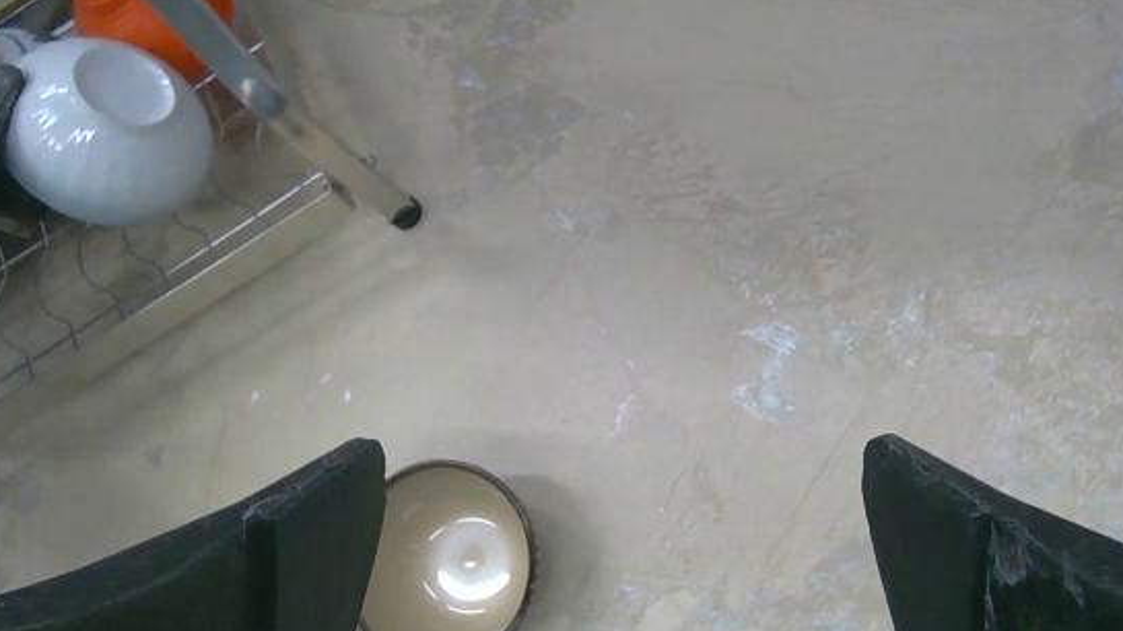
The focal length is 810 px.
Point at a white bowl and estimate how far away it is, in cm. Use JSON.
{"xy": [108, 145], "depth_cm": 45.9}
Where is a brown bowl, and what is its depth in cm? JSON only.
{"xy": [456, 557], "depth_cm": 49.1}
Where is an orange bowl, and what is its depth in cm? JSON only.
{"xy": [112, 11], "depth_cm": 52.6}
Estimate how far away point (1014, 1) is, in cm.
49.3
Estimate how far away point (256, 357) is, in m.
0.56
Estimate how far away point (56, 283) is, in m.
0.61
